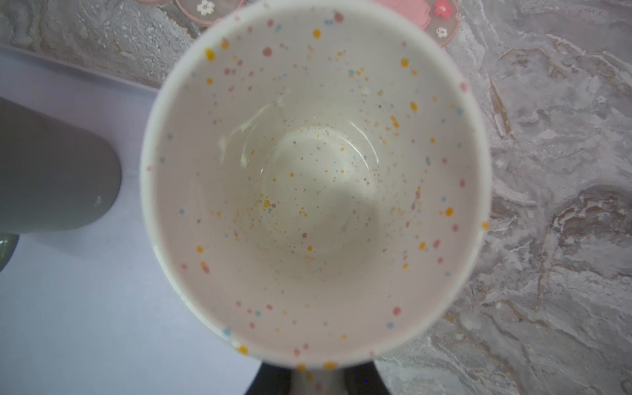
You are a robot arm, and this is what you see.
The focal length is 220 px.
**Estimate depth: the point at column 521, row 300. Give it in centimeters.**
19.1 cm

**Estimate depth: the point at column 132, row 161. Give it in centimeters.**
18.5 cm

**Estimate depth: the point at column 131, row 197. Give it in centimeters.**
18.3 cm

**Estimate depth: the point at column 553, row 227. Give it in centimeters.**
19.8 cm

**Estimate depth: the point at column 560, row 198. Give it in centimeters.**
20.1 cm

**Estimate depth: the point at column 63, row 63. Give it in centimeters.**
17.9 cm

